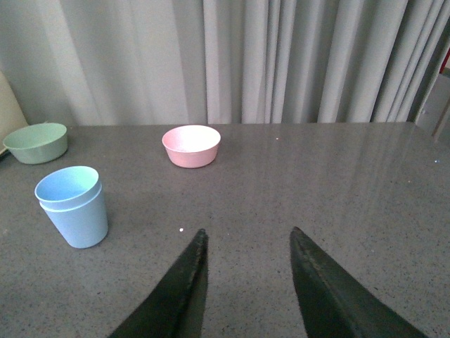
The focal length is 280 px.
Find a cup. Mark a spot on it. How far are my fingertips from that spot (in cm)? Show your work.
Where the fingertips would meet: pixel (247, 235), depth ≈ 10.0 cm
Cup: pixel (79, 224), depth ≈ 36.0 cm
Forward = object depth - fingertip depth = 36.0 - 10.0 = 26.0 cm
Right of the fingertips ≈ -19.7 cm
Down from the fingertips ≈ 4.6 cm
Distance = sqrt(forward^2 + right^2 + down^2) = sqrt(26.0^2 + (-19.7)^2 + 4.6^2) = 32.9 cm
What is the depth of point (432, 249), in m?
0.389
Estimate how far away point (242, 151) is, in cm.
62.1
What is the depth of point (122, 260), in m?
0.374
